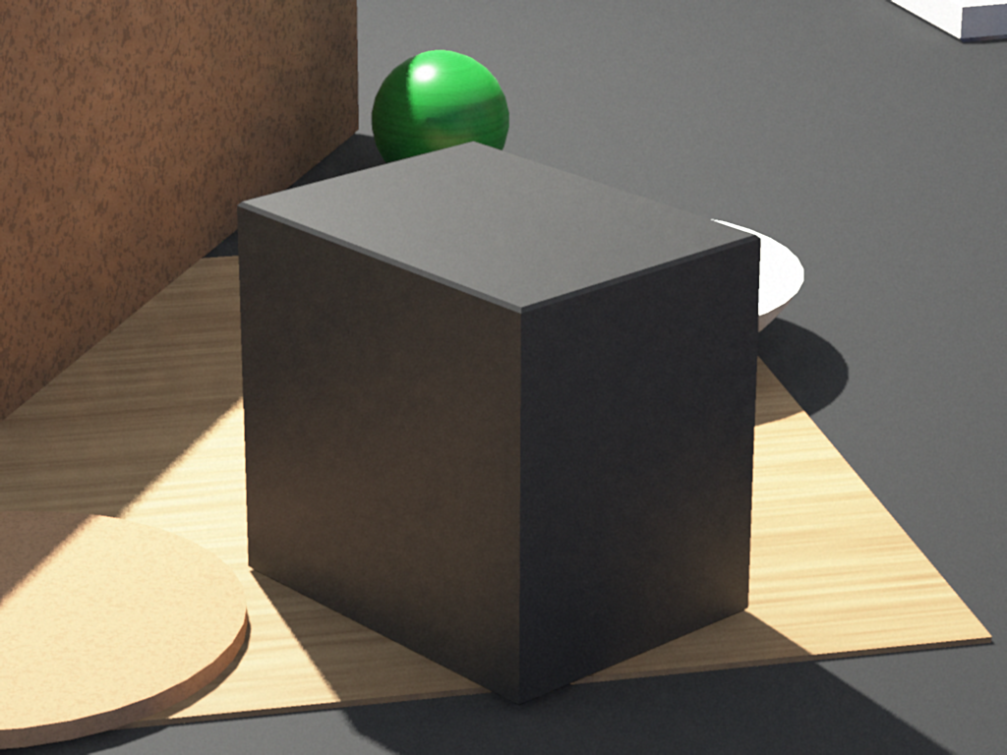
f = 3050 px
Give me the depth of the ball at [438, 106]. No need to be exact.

The ball at [438, 106] sits about 86 cm away.

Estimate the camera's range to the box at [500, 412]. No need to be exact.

I'd estimate 56 cm.

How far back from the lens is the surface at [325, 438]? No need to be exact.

It's about 61 cm away.

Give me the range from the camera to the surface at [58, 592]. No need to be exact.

It's roughly 62 cm from the lens.

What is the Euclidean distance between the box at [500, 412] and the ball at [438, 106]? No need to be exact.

Close to 31 cm.

